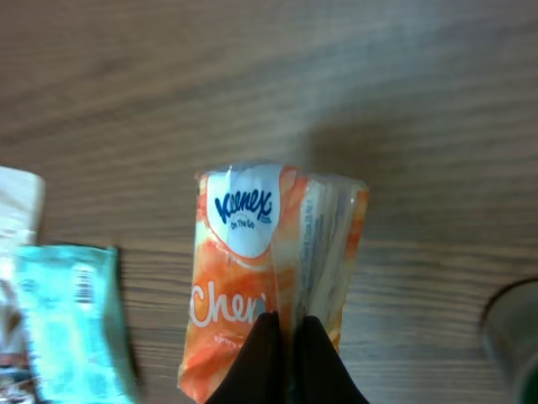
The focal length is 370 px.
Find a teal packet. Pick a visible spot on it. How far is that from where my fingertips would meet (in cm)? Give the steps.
Where the fingertips would meet: at (293, 334), depth ≈ 9.5 cm
Teal packet: at (68, 301), depth ≈ 25.8 cm
Ahead = object depth − fingertip depth = 25.8 − 9.5 = 16.3 cm
Right of the fingertips ≈ -16.1 cm
Down from the fingertips ≈ 3.7 cm
Distance = √(ahead² + right² + down²) = √(16.3² + (-16.1)² + 3.7²) = 23.2 cm
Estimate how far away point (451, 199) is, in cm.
20.9
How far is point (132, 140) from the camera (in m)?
0.239
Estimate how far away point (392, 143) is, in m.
0.207
